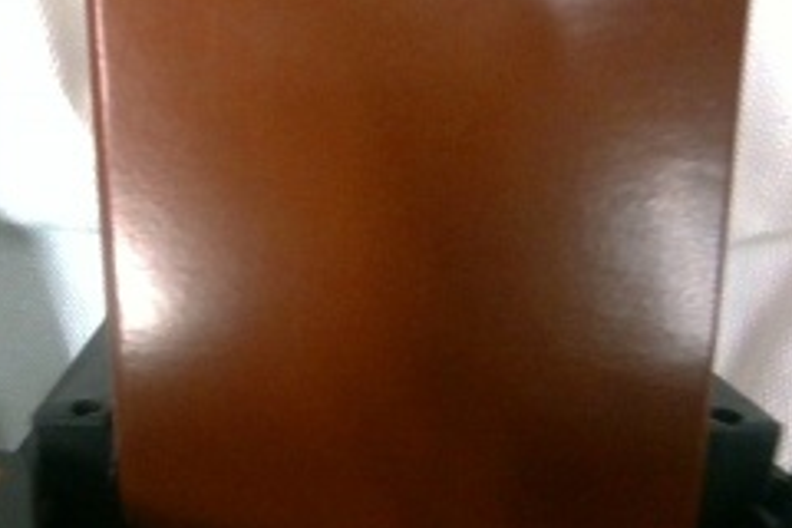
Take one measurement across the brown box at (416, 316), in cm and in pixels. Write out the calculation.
Real size ≈ 5.6 cm
Endpoints: (110, 316), (714, 316)
Size in pixels = 714 - 110 = 604 px
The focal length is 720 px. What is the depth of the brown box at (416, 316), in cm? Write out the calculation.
Depth = focal length · real size / size in pixels = 720 · 5.6 / 604 = 6.7 cm
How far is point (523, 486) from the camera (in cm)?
6.9
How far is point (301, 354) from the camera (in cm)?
6.7
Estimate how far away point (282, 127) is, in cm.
6.3
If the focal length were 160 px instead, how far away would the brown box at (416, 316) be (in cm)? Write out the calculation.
Depth = focal length · real size / size in pixels = 160 · 5.6 / 604 = 1.5 cm
